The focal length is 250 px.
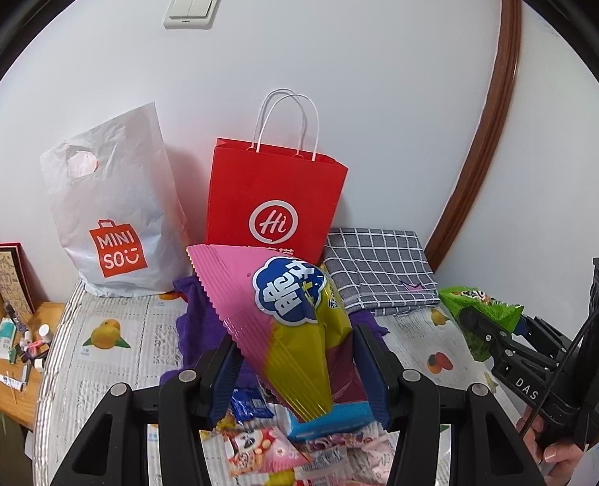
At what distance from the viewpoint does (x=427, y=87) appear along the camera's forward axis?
0.442m

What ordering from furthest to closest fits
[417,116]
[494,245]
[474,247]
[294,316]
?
[474,247], [494,245], [417,116], [294,316]

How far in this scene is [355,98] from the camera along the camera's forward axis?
43.1 cm

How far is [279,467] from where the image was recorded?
0.184 m

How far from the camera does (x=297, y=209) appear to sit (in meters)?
0.414

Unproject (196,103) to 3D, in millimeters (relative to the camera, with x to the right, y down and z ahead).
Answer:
(-180, -252, 355)

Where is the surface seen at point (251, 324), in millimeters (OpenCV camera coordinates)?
(-19, 32, 92)

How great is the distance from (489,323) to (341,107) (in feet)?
1.482

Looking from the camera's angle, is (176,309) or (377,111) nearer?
(176,309)

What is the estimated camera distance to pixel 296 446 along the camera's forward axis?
0.223 meters

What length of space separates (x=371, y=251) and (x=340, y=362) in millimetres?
524

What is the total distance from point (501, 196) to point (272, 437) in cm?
77.8

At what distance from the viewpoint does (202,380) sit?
2.64 inches

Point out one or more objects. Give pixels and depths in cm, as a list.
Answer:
- red paper bag (274, 200): 39.3 cm
- white Miniso plastic bag (112, 212): 27.1 cm

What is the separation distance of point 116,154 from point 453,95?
730 mm

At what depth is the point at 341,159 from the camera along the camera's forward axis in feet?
1.662

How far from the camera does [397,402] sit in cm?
6.1

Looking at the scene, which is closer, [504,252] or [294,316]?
[294,316]
